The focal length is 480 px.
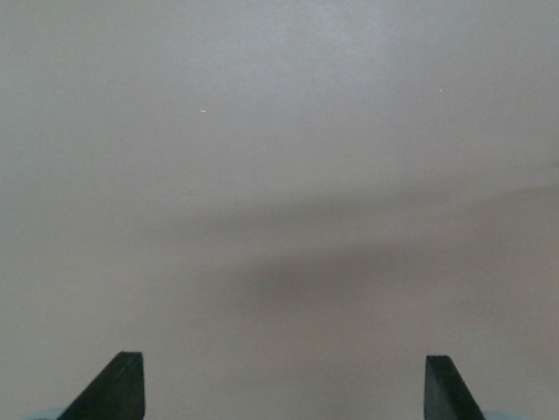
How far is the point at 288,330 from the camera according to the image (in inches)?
24.13

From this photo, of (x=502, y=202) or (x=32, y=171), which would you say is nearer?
(x=502, y=202)

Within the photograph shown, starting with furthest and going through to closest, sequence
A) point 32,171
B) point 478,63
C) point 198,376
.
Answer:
point 198,376, point 32,171, point 478,63

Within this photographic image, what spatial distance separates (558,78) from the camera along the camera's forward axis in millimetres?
520

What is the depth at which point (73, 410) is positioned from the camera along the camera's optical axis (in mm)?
125

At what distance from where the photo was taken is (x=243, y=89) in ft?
1.810

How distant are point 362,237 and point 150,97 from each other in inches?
11.83

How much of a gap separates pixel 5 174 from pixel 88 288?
17.0 centimetres

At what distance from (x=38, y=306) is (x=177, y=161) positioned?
261mm

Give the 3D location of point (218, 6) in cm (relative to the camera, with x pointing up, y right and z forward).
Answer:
(23.0, -6.9, 53.4)

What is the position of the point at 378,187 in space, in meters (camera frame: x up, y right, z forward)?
(0.027, 0.119, 0.565)

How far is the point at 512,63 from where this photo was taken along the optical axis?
52.1cm

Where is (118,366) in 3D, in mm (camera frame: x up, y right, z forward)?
(-46, -47, 147)

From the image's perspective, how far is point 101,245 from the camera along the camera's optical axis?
23.91 inches

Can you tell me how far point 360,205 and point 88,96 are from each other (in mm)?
345

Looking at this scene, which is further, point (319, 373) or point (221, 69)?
point (319, 373)

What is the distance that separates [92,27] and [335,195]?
1.116ft

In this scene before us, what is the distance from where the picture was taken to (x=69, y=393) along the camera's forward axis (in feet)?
2.152

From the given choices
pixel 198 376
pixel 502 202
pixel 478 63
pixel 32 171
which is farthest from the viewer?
pixel 198 376

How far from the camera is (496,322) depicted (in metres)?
0.591

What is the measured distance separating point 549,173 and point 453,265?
160 mm

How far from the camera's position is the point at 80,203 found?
597 mm

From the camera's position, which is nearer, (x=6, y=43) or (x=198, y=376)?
(x=6, y=43)
